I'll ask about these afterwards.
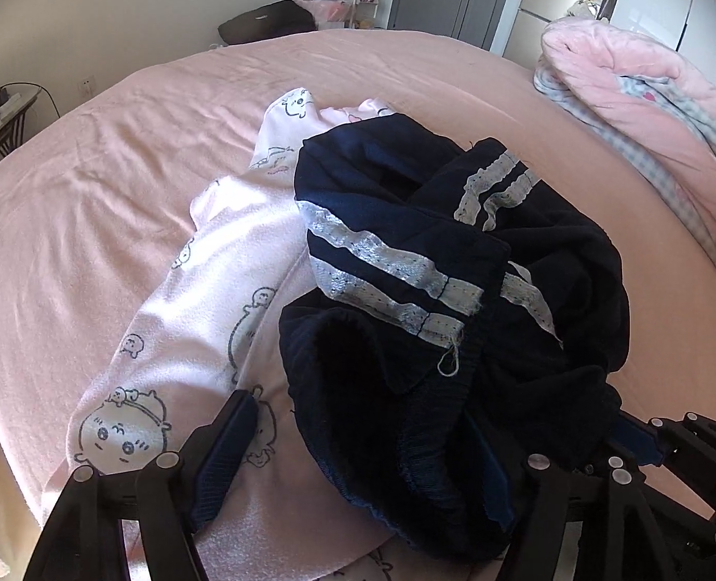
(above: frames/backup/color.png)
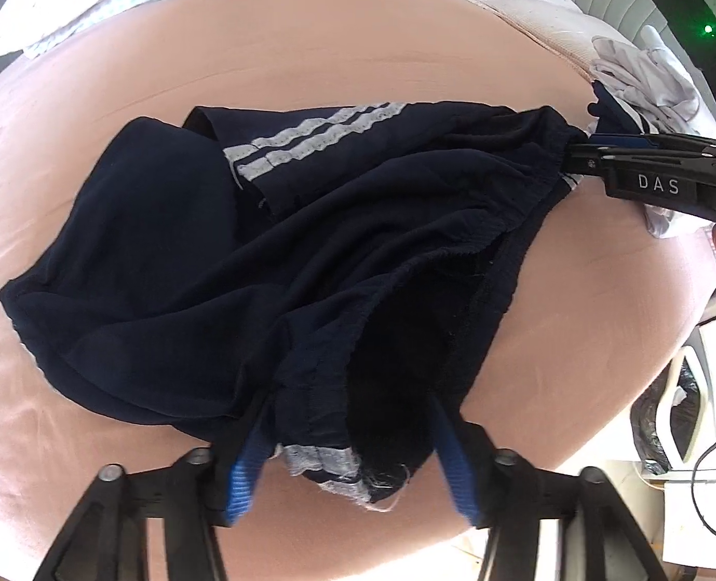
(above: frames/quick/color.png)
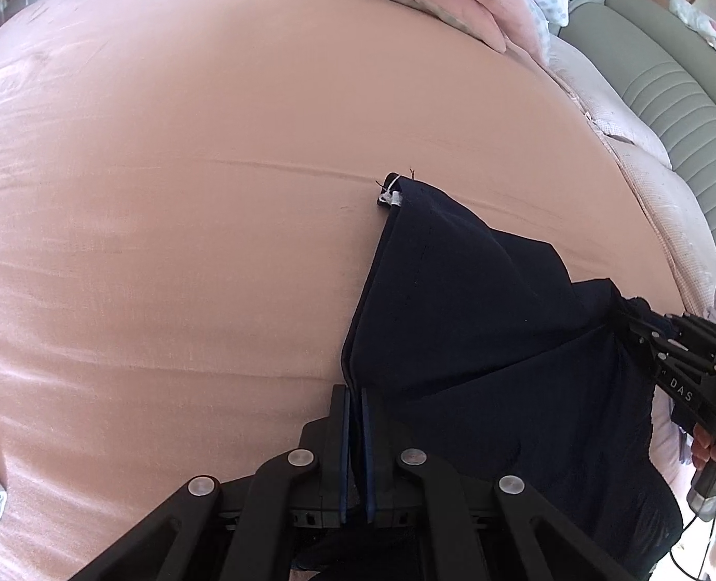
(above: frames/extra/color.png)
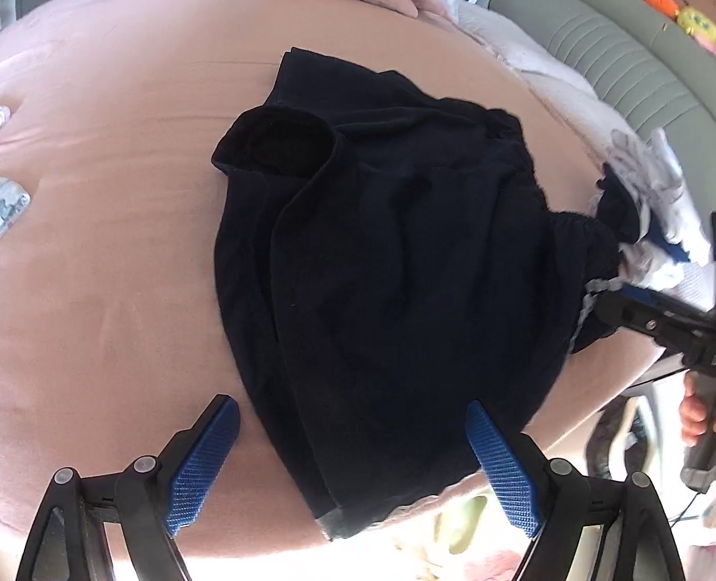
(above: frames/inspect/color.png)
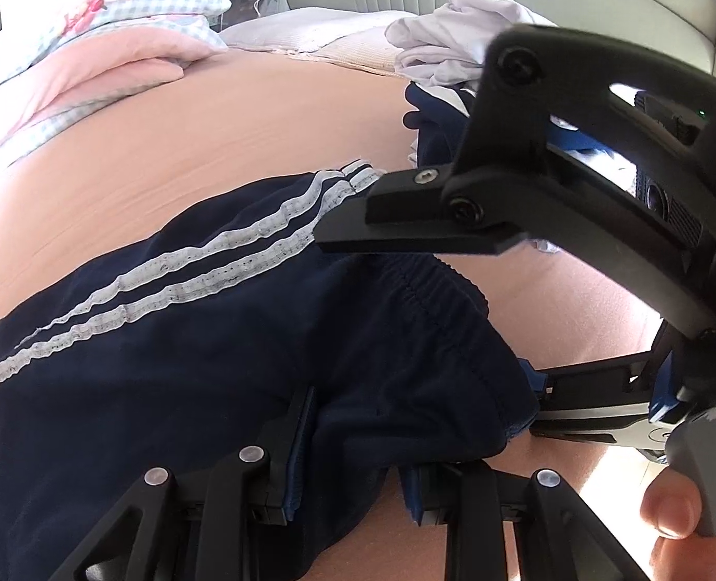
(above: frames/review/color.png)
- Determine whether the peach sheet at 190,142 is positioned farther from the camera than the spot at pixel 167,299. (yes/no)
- yes
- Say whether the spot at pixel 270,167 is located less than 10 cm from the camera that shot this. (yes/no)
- no
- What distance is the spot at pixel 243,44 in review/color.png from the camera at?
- 56.4 cm
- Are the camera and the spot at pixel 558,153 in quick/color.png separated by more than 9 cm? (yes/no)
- yes
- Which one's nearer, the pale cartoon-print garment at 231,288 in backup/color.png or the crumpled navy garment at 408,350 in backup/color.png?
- the crumpled navy garment
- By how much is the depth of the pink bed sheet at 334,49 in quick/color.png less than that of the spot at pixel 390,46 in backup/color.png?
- 33.1 cm
